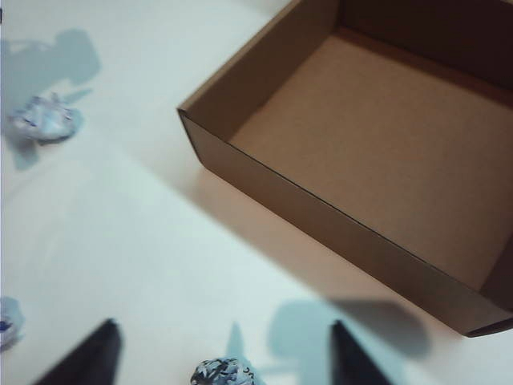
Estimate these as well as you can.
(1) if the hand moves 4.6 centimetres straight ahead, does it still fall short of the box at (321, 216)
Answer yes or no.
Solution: Yes
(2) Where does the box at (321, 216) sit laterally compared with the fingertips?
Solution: 3.9 centimetres to the right
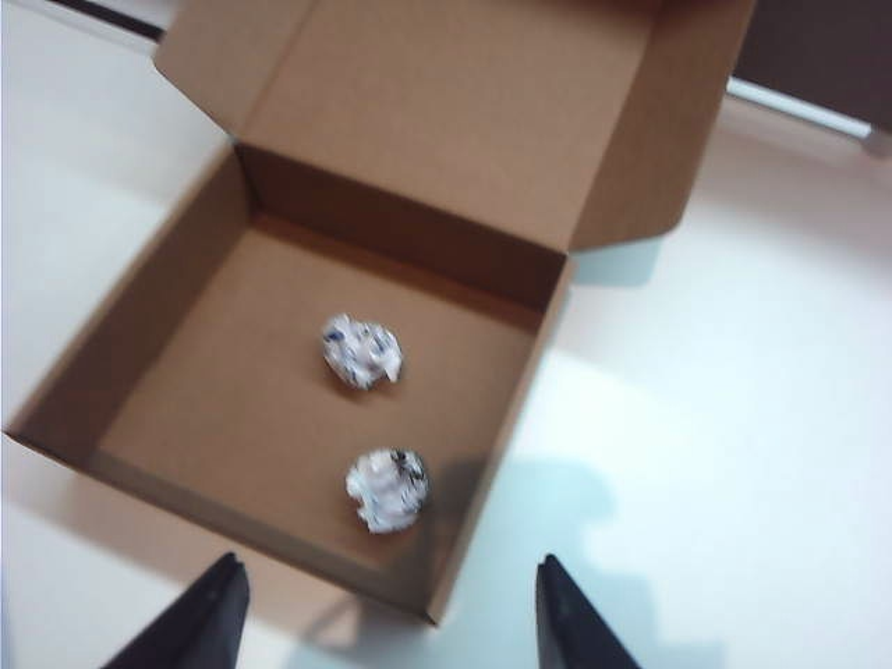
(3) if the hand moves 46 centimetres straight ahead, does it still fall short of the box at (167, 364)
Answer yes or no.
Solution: No
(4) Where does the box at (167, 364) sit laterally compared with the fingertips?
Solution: 15.5 centimetres to the left
